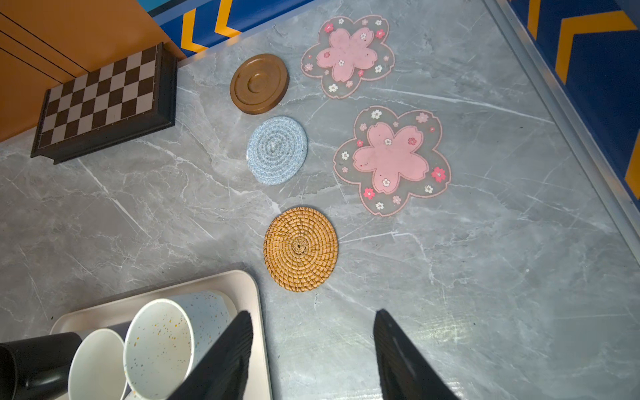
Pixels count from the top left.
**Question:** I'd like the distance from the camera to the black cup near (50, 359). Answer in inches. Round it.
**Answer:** Roughly 11 inches from the viewpoint.

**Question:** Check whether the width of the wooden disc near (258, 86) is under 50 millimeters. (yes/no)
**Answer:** no

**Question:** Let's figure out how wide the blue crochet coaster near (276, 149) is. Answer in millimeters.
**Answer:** Roughly 105 millimeters.

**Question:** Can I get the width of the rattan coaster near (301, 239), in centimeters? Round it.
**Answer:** Roughly 11 centimeters.

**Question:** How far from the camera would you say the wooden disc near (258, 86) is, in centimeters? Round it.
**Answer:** It's roughly 40 centimeters from the lens.

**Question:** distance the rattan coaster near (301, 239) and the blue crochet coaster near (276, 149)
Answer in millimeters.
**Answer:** About 139 millimeters.

